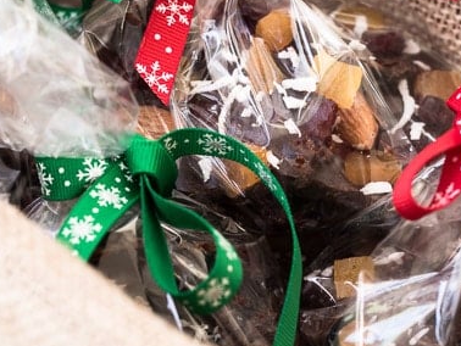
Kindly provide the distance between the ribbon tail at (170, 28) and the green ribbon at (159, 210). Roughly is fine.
9 cm
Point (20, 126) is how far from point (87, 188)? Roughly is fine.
3 cm
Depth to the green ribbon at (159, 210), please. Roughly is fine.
57 cm
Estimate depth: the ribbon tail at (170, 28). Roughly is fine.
63 cm
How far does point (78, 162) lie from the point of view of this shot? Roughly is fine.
58 cm
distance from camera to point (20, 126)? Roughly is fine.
57 cm
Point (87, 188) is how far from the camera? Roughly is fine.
58 cm
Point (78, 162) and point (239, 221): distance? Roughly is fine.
7 cm
